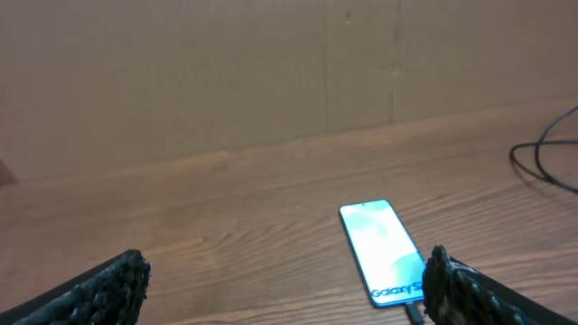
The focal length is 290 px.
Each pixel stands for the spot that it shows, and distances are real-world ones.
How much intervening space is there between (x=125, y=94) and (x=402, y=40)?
1.795 ft

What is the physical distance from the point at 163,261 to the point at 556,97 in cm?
89.1

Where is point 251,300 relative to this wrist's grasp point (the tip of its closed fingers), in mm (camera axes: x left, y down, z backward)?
(43, 122, -236)

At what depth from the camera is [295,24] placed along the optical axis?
53.5 centimetres

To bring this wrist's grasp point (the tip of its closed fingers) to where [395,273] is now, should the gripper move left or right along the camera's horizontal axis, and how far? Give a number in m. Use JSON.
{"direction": "right", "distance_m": 0.120}

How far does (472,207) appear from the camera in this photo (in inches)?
16.34

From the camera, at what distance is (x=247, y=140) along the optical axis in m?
0.64

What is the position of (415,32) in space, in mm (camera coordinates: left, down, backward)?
(-247, -255, -572)

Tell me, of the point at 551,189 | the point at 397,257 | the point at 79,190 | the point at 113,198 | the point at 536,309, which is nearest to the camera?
the point at 536,309

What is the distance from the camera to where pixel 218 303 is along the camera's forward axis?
1.093 ft

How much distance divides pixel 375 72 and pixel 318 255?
0.40 meters

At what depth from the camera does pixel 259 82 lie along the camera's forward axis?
1.903ft

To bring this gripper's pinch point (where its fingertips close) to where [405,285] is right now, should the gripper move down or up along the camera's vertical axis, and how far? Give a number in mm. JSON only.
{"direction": "down", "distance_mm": 99}

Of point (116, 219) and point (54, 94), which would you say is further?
point (54, 94)

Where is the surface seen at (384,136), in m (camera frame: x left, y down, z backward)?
(-0.197, -0.055, -0.614)

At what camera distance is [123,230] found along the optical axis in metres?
0.46

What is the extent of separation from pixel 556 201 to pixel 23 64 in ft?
2.87

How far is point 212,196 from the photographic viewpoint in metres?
0.51

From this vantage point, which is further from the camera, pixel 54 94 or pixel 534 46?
pixel 534 46

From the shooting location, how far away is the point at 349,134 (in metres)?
0.64

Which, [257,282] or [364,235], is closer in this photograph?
[257,282]

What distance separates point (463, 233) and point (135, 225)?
0.48 metres

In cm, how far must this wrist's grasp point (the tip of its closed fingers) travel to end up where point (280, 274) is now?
28.1

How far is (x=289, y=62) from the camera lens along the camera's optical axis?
22.38 inches

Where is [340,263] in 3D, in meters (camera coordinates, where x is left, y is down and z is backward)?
(-0.062, 0.123, -0.361)

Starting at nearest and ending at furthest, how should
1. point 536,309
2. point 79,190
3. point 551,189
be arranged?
point 536,309 < point 551,189 < point 79,190

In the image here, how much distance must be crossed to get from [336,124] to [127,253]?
590mm
